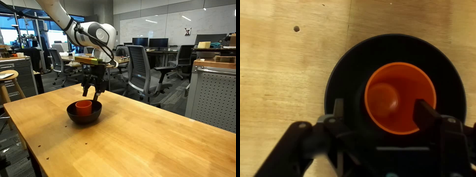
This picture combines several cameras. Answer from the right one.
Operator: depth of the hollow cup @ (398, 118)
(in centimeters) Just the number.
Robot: 25.6
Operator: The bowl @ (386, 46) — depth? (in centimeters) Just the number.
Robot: 22.9
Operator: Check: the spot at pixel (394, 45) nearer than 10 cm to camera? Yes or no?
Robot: no
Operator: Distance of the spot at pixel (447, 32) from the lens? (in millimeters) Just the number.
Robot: 304
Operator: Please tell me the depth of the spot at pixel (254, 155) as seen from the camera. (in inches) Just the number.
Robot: 10.0
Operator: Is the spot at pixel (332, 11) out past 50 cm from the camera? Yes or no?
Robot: no
